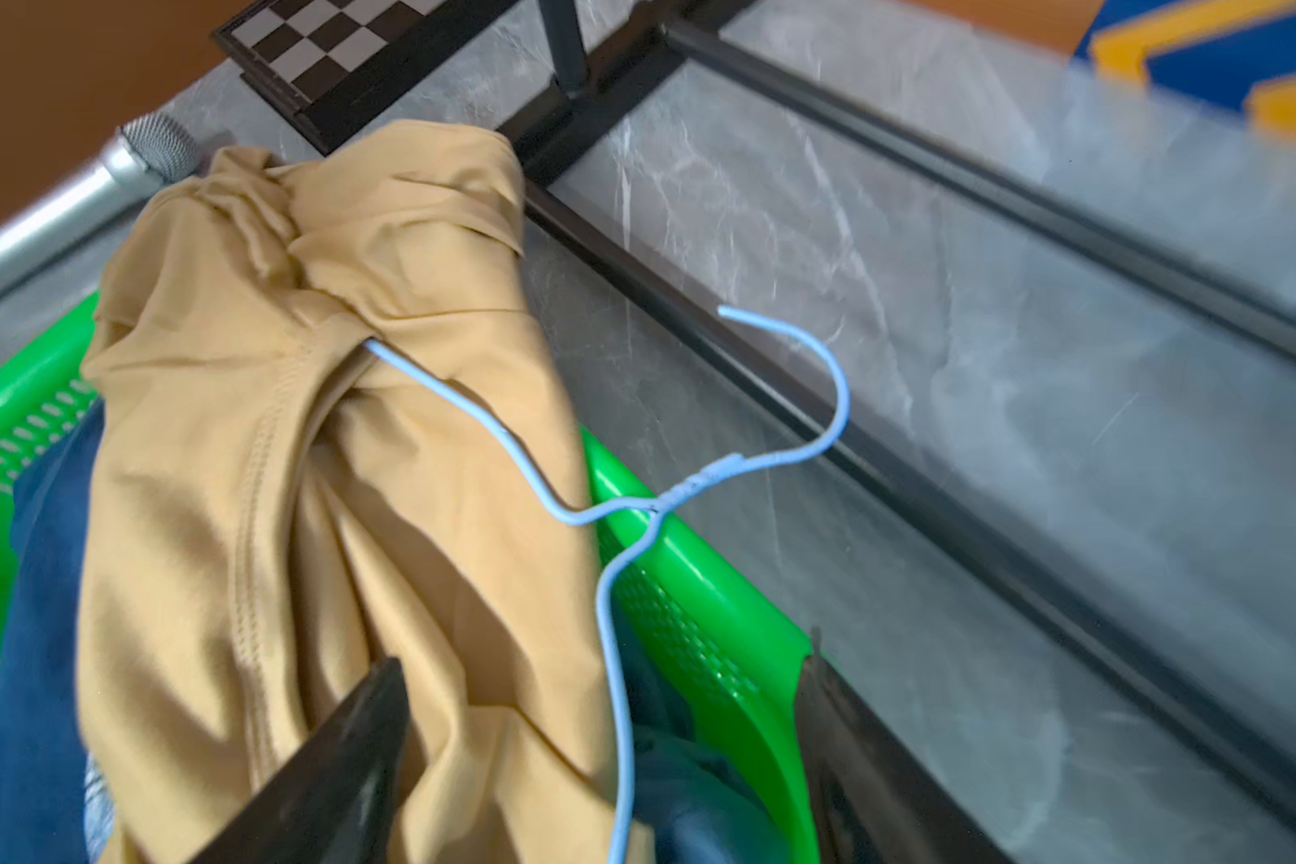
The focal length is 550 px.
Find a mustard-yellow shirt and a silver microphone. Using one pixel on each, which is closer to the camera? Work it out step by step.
Mustard-yellow shirt: pixel (342, 448), depth ≈ 19.8 cm
Silver microphone: pixel (50, 229), depth ≈ 40.7 cm
Comparison: 19.8 < 40.7
Answer: mustard-yellow shirt
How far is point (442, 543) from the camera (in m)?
0.184
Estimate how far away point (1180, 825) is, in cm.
19.7
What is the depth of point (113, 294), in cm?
21.7
